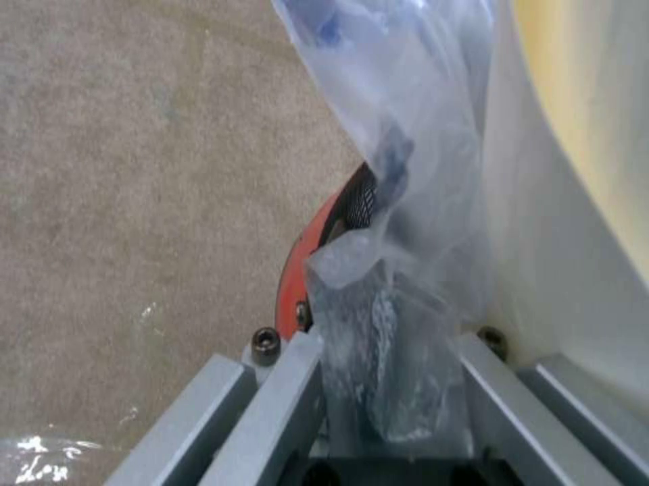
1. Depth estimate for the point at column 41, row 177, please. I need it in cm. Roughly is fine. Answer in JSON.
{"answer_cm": 46}
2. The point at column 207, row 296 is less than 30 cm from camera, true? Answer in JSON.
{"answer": false}
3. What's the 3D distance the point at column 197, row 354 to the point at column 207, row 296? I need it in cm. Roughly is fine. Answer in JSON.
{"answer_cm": 6}
